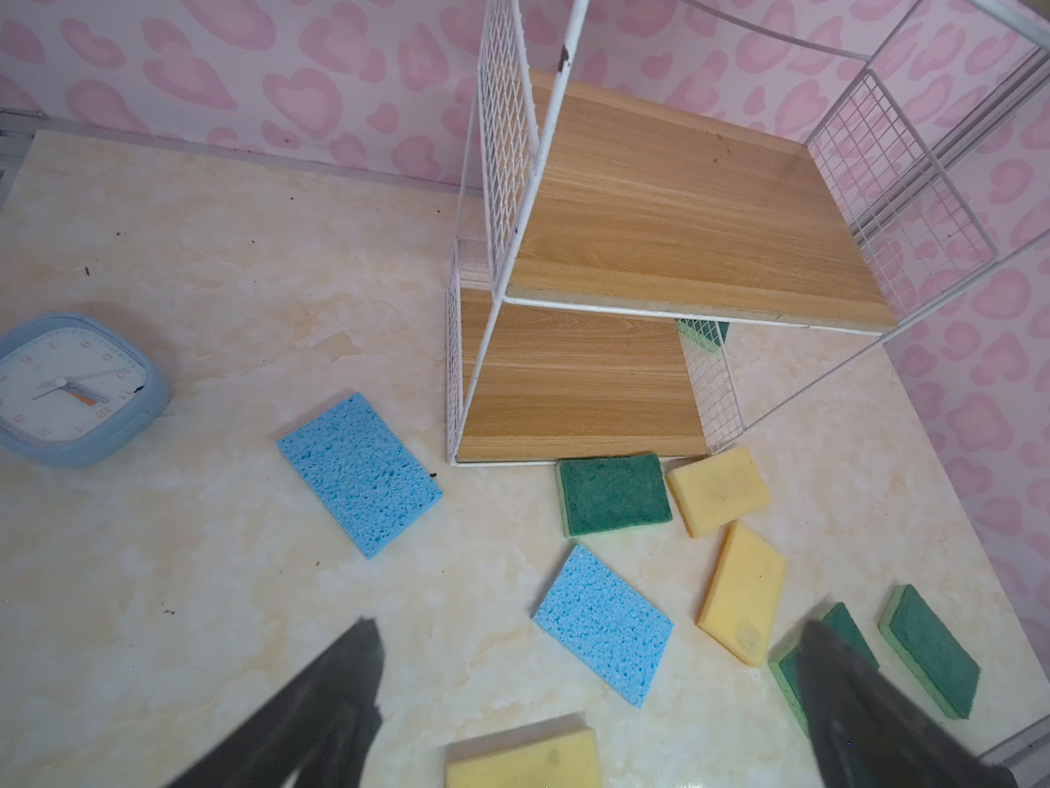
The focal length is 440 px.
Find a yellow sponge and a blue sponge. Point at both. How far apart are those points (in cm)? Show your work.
Yellow sponge: at (739, 609), depth: about 44.4 cm
Blue sponge: at (346, 452), depth: about 38.0 cm
Offset in the image plane: about 39.3 cm
Depth offset = 44.4 - 38.0 = 6.4 cm
Straight-line distance = sqrt(offset in the image plane^2 + depth offset^2) = sqrt(39.3^2 + 6.4^2) = 39.8 cm
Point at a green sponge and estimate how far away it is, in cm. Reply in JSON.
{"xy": [945, 668], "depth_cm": 50.2}
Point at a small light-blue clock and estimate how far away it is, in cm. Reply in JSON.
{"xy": [70, 392], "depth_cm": 31.5}
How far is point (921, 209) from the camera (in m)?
0.764
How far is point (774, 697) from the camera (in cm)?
44.0
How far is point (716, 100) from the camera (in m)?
0.579
